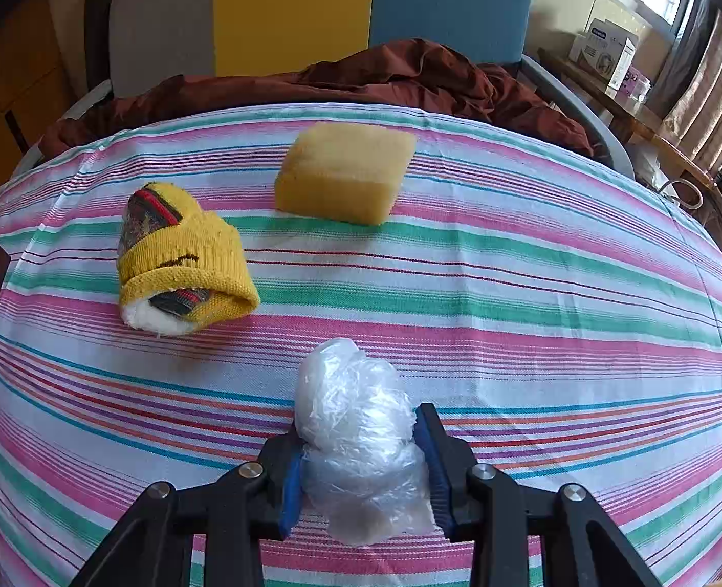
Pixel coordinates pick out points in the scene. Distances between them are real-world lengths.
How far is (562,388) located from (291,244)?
0.518ft

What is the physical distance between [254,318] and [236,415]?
0.04 m

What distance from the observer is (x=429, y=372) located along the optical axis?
0.427ft

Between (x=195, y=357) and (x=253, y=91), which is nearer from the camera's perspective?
(x=195, y=357)

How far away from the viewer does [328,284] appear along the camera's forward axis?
150 millimetres

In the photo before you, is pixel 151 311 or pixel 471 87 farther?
pixel 471 87

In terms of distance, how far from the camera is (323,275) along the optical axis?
0.15 meters

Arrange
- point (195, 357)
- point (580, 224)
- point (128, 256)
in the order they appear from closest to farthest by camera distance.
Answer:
point (128, 256) → point (195, 357) → point (580, 224)

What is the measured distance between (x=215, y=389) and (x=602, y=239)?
27.1 centimetres

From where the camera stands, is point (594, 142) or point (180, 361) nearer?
point (180, 361)

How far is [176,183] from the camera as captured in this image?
188mm

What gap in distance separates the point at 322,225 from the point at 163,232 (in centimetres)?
8.5

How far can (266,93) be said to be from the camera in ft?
0.85

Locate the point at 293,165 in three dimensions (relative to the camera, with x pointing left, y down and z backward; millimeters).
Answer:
(35, -68, -153)

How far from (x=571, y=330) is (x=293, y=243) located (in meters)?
0.16

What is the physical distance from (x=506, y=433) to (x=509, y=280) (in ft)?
0.27

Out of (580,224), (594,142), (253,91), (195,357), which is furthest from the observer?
(594,142)

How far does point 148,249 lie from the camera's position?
0.348 feet

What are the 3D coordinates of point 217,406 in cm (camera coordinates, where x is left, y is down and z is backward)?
(6.1, 4.6, -11.6)

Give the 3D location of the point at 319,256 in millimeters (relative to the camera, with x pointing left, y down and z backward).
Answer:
(21, -19, -159)

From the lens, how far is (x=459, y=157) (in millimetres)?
217

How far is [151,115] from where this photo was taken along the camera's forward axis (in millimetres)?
252

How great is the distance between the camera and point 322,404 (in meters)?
0.09
